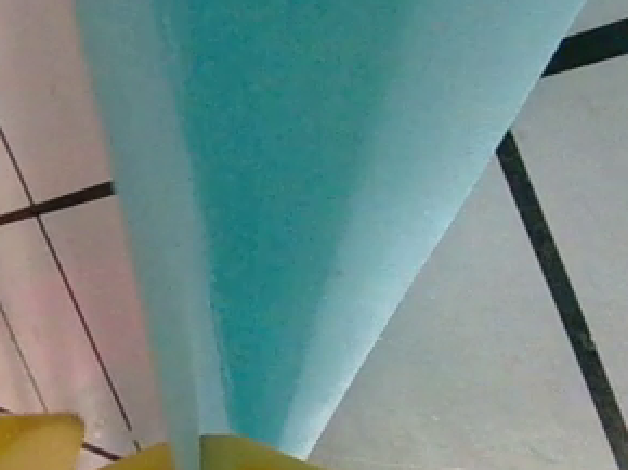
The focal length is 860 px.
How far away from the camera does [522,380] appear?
14.1 centimetres

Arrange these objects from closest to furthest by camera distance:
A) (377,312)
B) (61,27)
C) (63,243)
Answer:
1. (377,312)
2. (61,27)
3. (63,243)

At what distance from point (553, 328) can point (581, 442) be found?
0.063 ft

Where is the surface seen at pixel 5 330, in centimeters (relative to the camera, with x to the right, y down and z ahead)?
(-14.2, 4.4, 38.1)

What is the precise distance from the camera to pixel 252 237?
0.148 metres

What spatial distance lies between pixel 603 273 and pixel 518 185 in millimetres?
16

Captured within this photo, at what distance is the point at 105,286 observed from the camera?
10.26 inches

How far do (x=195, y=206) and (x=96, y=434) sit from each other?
0.697ft

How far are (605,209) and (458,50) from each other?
28mm

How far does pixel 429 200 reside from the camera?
13.4 cm

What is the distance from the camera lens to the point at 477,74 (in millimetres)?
117

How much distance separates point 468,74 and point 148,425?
201 mm

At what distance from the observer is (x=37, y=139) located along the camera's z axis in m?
0.255

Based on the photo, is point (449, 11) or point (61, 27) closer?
point (449, 11)

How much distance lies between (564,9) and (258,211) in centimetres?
6.0

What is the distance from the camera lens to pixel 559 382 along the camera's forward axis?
0.135m

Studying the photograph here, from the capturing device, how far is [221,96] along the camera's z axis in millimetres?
139

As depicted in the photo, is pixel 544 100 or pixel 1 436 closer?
pixel 544 100

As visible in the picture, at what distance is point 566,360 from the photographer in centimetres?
13.2

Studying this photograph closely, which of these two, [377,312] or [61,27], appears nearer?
[377,312]

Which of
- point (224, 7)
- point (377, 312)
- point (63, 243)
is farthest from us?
point (63, 243)

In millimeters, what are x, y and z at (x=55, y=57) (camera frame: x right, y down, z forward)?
(-69, -48, 221)

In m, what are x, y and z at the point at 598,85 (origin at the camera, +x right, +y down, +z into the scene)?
(0.034, -0.018, 0.109)
